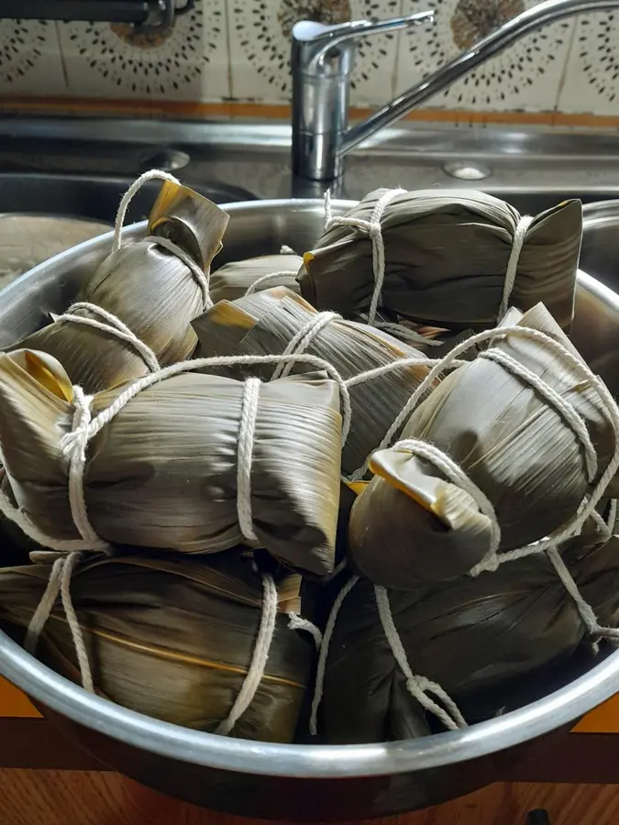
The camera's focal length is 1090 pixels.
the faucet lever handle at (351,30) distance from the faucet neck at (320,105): 76 mm.
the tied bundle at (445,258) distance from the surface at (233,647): 272 mm.
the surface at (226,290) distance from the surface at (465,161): 378 mm.
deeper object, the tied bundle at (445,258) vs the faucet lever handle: The faucet lever handle.
